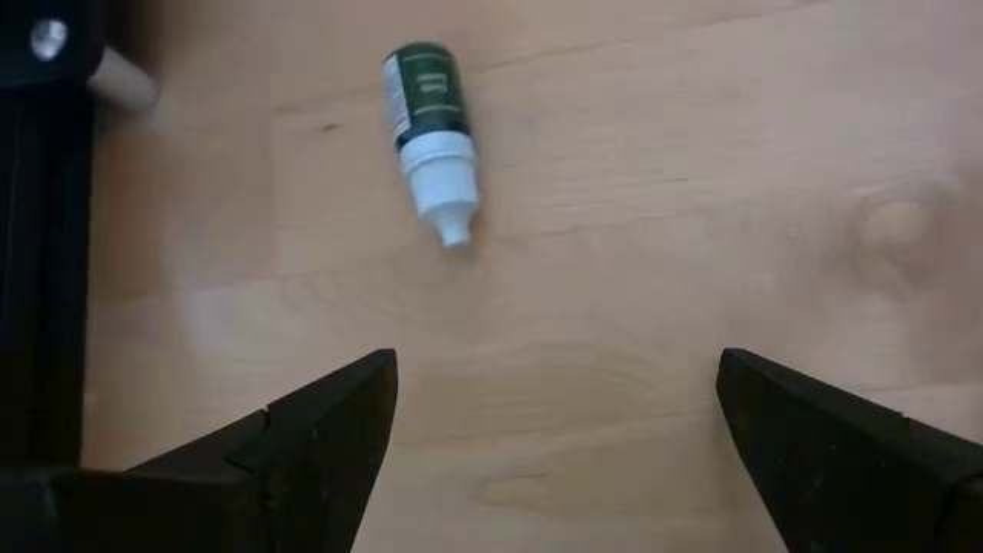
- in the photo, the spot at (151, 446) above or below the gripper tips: below
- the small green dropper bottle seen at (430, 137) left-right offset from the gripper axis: left: 25 mm
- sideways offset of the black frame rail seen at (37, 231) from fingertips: left: 132 mm
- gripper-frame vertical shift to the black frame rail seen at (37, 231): up: 24 mm
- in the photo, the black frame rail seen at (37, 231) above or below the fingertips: above
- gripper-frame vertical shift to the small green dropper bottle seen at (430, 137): up: 47 mm
